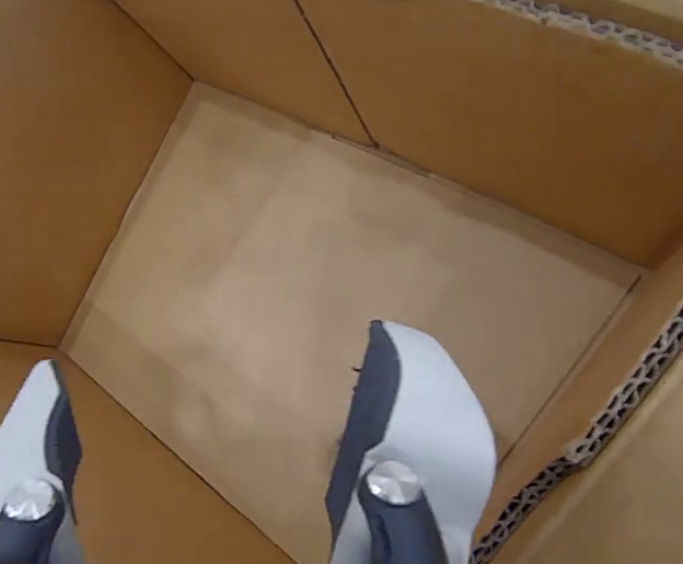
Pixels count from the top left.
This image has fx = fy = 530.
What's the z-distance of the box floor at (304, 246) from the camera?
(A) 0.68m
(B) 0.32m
(B) 0.32m
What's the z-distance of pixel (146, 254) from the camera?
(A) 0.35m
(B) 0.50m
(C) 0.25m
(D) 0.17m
(A) 0.35m
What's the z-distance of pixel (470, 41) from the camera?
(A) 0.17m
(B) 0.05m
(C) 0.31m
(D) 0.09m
(A) 0.17m
